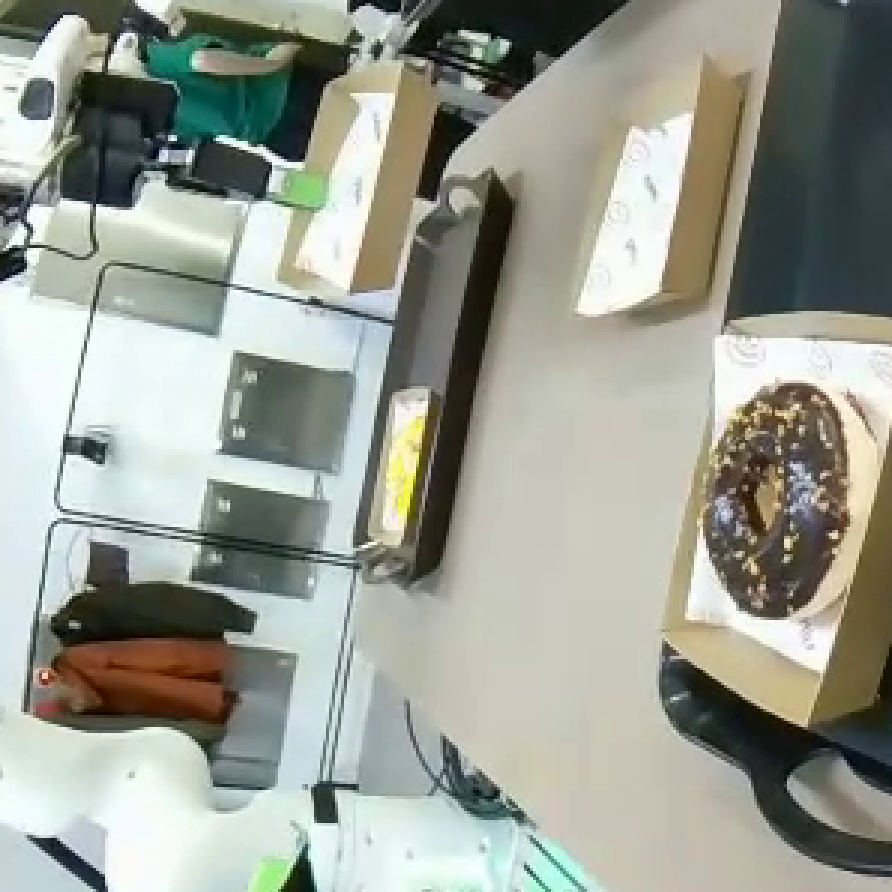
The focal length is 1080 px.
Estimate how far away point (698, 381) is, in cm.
56.5
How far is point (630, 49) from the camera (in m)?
0.741
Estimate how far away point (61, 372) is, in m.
4.061
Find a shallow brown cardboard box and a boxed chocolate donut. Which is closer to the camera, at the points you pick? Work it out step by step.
Shallow brown cardboard box: at (698, 88), depth ≈ 57.1 cm
Boxed chocolate donut: at (824, 429), depth ≈ 39.2 cm
Comparison: 39.2 < 57.1
Closer: boxed chocolate donut
